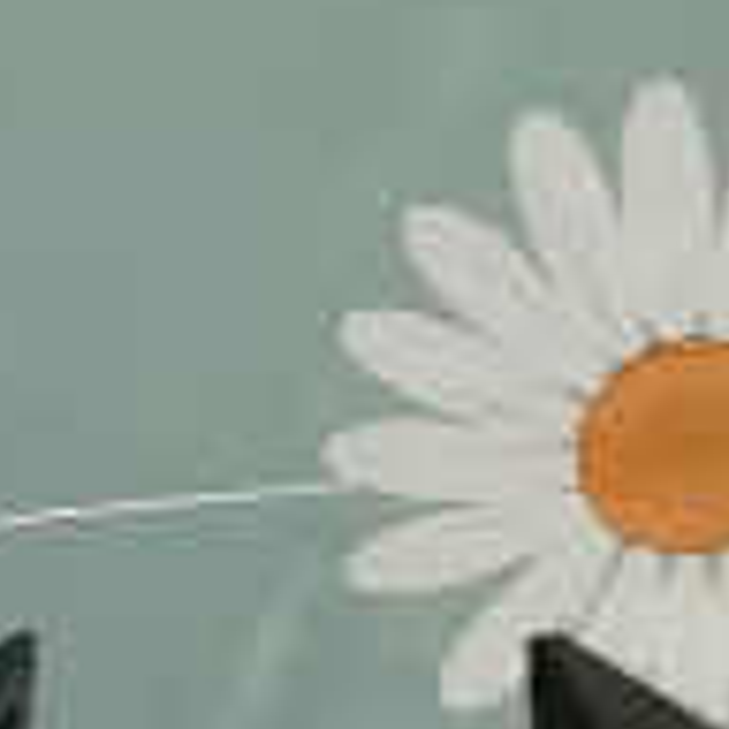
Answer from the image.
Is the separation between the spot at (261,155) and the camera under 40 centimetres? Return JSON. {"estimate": true}
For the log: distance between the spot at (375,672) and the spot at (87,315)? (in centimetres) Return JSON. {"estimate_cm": 8.0}
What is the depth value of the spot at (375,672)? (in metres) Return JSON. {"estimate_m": 0.303}
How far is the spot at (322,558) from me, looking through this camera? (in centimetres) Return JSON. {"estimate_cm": 29.6}
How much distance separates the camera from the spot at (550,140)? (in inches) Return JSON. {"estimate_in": 10.8}
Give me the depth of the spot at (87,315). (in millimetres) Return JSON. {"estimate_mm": 282}
